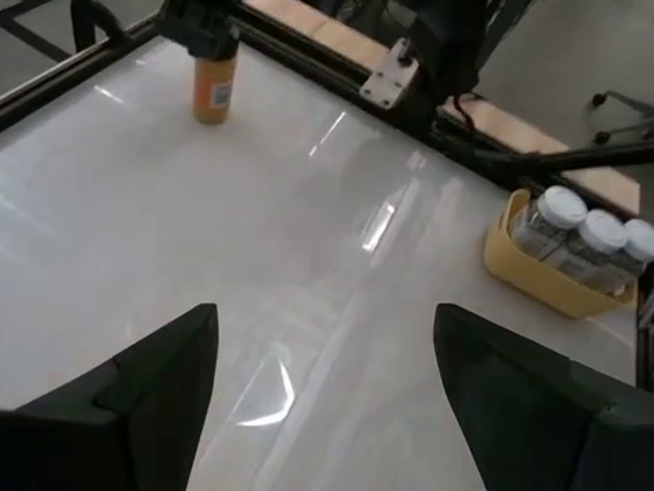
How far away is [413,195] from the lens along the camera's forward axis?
574 millimetres

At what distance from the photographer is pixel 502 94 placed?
2.438 m

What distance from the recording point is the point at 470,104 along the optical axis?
71.7 cm

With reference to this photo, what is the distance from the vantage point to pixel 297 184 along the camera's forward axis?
52.4cm

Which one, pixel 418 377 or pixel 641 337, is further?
pixel 641 337

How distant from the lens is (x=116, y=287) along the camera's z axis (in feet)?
1.270

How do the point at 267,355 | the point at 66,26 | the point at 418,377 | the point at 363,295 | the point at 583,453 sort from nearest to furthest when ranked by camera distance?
the point at 583,453 → the point at 267,355 → the point at 418,377 → the point at 363,295 → the point at 66,26

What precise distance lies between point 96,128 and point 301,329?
323mm

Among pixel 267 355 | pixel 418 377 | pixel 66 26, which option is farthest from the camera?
pixel 66 26

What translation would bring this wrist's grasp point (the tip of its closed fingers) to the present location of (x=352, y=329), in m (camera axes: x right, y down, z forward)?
(0.023, 0.063, 0.328)

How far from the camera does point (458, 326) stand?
96 millimetres

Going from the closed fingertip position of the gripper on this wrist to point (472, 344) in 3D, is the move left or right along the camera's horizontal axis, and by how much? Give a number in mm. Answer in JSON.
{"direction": "right", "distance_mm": 28}

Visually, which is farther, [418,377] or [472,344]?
[418,377]

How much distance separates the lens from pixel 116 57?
1.802ft

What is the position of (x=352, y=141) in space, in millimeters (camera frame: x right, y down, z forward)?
(32, -139, 598)

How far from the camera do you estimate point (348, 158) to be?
577 millimetres

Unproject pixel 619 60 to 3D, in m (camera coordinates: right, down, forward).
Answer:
(1.932, -1.225, 3.087)

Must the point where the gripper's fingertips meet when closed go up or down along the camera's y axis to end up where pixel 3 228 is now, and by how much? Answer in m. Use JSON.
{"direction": "up", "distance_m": 0.036}

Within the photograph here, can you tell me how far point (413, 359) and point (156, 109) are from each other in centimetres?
41.2

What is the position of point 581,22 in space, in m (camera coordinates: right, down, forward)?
(1.797, -1.583, 3.283)

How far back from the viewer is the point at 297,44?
0.682 metres

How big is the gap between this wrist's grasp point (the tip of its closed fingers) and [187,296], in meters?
0.323

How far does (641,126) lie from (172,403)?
10.353ft

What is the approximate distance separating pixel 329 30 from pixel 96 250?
53.0cm

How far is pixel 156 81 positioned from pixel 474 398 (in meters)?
0.576

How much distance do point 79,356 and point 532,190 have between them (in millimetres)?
580

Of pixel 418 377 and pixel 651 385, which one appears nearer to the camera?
pixel 418 377
